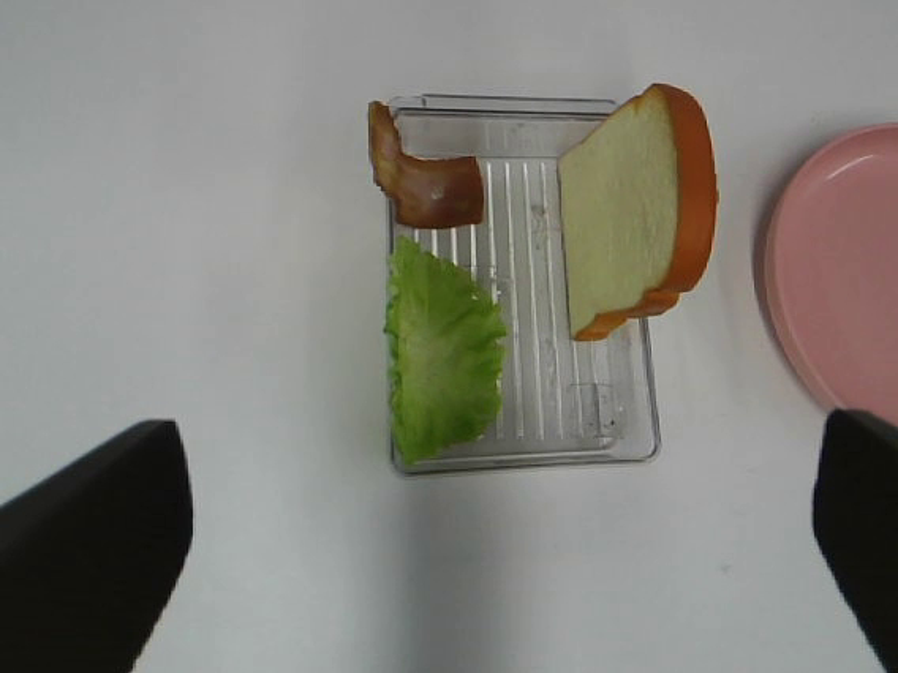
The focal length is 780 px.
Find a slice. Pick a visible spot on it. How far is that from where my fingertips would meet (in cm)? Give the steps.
Where the fingertips would meet: pixel (502, 470), depth ~ 12.1 cm
Slice: pixel (637, 180), depth ~ 36.3 cm
Forward = object depth - fingertip depth = 36.3 - 12.1 = 24.2 cm
Right of the fingertips ~ 6.3 cm
Down from the fingertips ~ -7.1 cm
Total distance = sqrt(forward**2 + right**2 + down**2) = sqrt(24.2**2 + 6.3**2 + (-7.1)**2) = 26.0 cm
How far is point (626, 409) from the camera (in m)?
0.438
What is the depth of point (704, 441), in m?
0.441
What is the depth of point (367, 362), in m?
0.419
